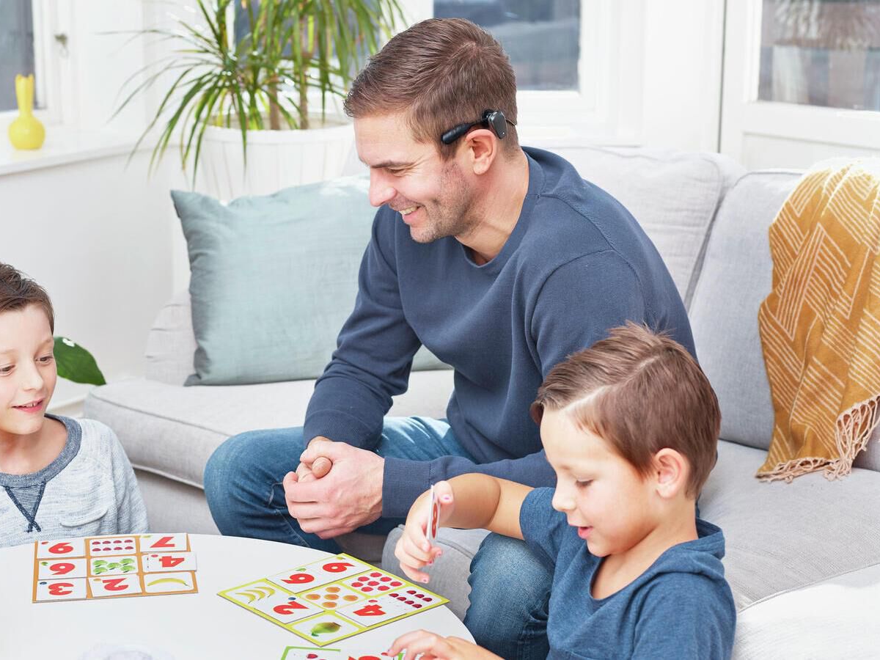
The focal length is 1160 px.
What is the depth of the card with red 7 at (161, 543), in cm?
149.3
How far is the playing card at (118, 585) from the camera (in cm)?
137.7
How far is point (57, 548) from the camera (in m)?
1.476
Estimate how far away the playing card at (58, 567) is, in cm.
142.0
